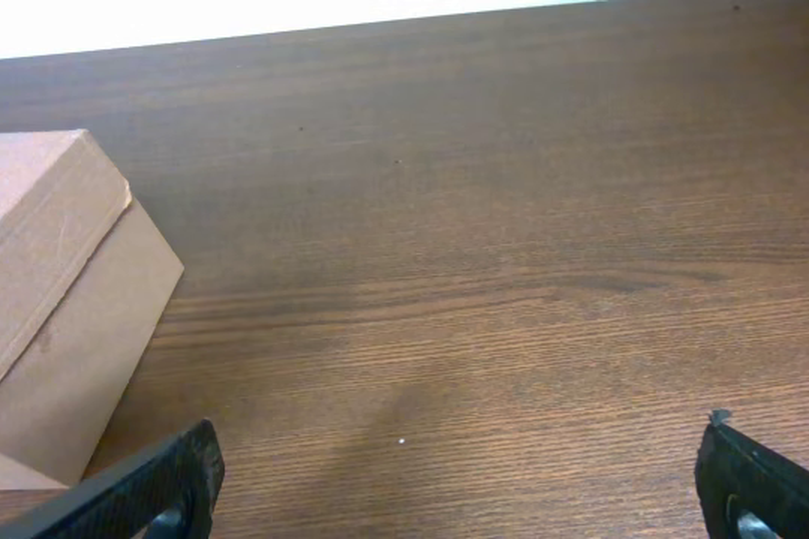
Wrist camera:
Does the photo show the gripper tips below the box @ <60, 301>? yes
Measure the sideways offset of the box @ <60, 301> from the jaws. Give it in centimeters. 17.4 to the left
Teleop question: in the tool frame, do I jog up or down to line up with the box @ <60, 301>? down
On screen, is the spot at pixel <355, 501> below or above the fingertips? below
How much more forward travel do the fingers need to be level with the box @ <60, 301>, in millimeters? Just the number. 111
